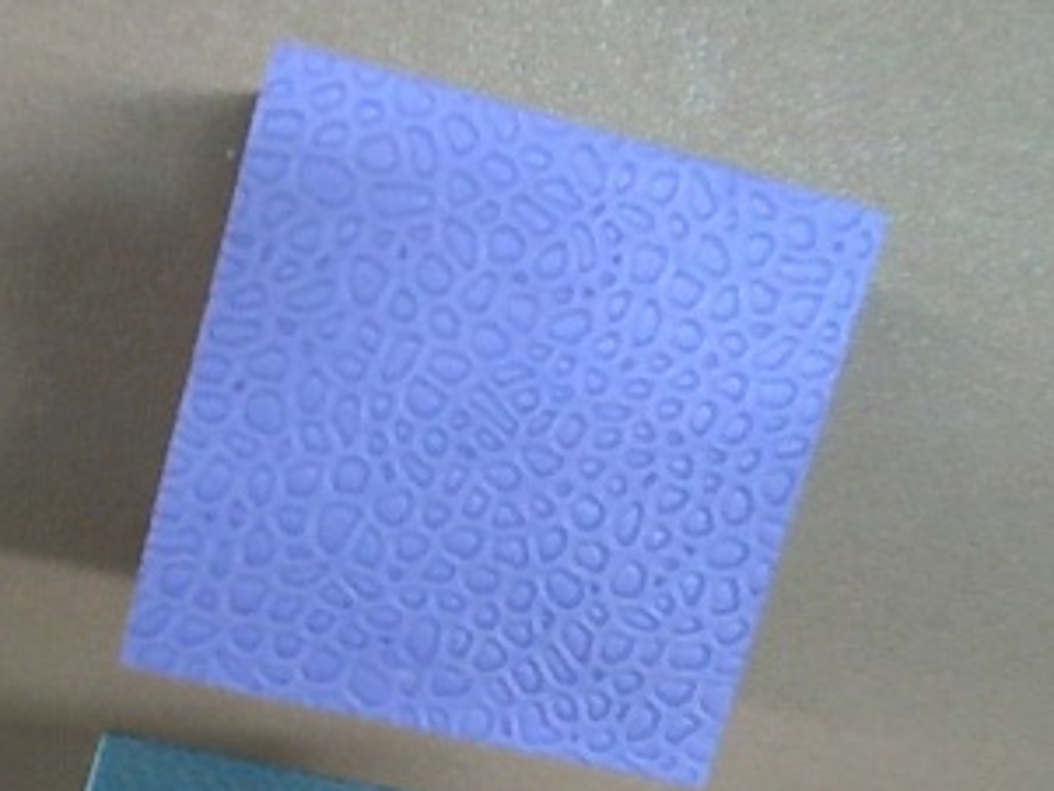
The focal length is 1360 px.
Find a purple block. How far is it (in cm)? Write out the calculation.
Pixel: (519, 355)
Opposite edges: (416, 725), (581, 128)
Span in the image = sqrt((581 - 416)^2 + (725 - 128)^2) = 619 px
Physical span: about 5.6 cm
Distance from the camera = focal length * physical span / span in the image = 1360 * 5.6 / 619 = 12.3 cm
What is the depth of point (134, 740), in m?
0.181
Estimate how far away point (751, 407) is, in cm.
12.3
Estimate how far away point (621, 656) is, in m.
0.126
